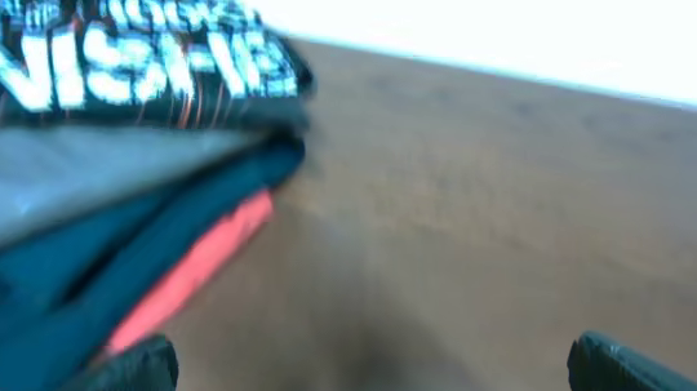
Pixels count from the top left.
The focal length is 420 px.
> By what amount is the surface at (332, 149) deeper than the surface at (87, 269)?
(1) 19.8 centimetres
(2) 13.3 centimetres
(1) 19.8 centimetres
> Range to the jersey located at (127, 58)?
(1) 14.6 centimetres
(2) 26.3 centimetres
(2) 26.3 centimetres
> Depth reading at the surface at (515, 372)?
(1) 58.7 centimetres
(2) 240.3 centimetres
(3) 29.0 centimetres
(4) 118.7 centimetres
(3) 29.0 centimetres
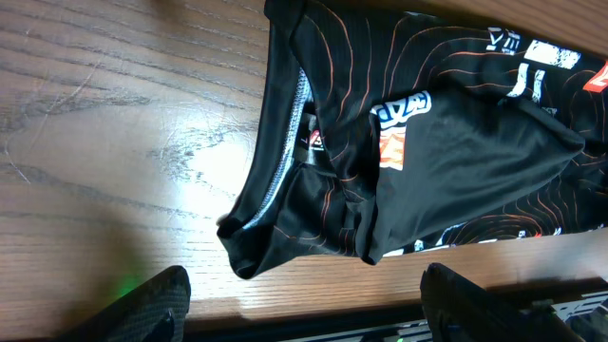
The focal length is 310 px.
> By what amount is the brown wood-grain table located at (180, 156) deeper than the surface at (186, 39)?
3.1 centimetres
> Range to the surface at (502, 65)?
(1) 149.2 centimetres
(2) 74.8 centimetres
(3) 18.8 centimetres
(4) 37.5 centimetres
(3) 18.8 centimetres
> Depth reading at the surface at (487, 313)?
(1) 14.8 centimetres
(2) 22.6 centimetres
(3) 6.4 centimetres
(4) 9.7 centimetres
(3) 6.4 centimetres
